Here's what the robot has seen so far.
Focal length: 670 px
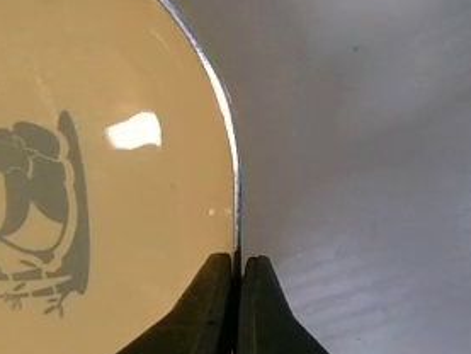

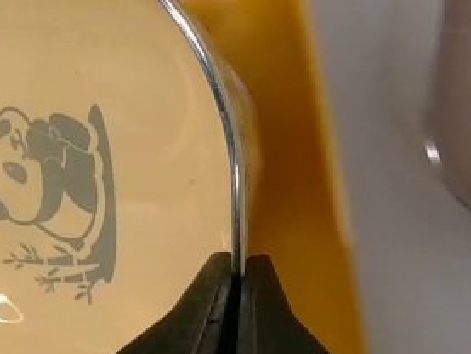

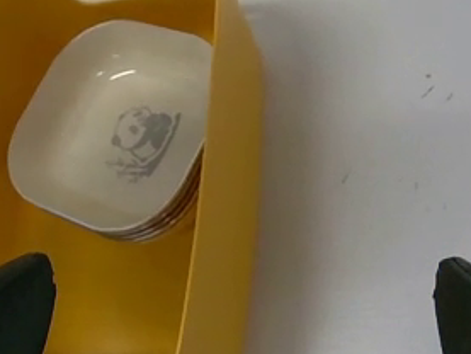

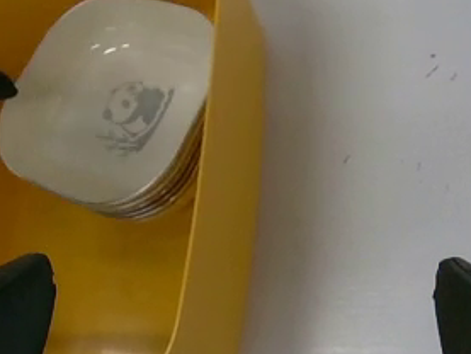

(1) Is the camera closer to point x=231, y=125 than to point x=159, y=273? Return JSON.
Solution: {"estimate": true}
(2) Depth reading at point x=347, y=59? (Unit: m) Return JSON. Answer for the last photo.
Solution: {"estimate_m": 0.457}
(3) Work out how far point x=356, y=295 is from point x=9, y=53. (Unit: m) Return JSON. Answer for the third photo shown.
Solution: {"estimate_m": 0.303}
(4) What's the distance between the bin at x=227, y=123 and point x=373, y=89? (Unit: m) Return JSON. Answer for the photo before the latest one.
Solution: {"estimate_m": 0.126}
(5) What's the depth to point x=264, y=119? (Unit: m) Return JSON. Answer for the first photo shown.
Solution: {"estimate_m": 0.168}
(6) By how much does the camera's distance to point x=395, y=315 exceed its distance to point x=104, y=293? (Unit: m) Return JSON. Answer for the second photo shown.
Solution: {"estimate_m": 0.081}
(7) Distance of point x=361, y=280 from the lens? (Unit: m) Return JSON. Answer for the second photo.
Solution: {"estimate_m": 0.266}
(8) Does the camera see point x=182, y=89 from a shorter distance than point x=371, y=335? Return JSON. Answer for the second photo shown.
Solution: {"estimate": true}
